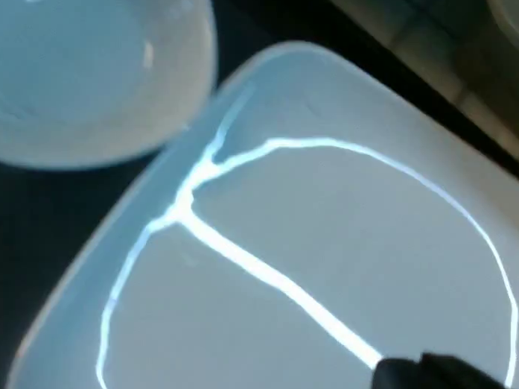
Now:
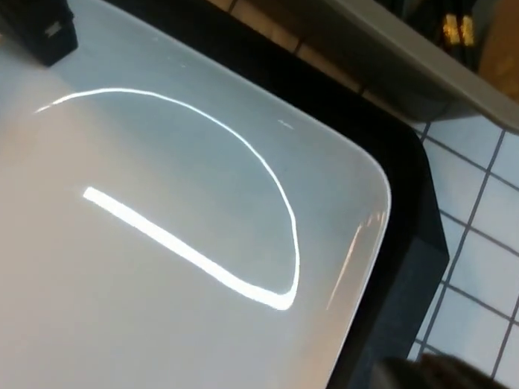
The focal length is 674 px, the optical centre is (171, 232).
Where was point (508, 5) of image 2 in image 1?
out of view
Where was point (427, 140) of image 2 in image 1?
out of view
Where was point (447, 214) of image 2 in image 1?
out of view
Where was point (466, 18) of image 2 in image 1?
out of view
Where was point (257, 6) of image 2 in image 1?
[484, 96]
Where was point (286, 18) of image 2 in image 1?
[518, 117]
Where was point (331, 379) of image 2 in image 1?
out of view
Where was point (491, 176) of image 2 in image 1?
out of view
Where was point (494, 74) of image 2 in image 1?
out of view
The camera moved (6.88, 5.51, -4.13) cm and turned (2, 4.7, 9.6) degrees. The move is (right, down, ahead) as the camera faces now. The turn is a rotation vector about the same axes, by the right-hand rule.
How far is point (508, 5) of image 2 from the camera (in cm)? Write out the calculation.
Same point in image 1: out of view, so can't triangulate
Estimated depth ≈ 45.2 cm
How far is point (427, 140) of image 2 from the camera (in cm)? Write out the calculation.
Same point in image 1: out of view, so can't triangulate
Estimated depth ≈ 43.5 cm
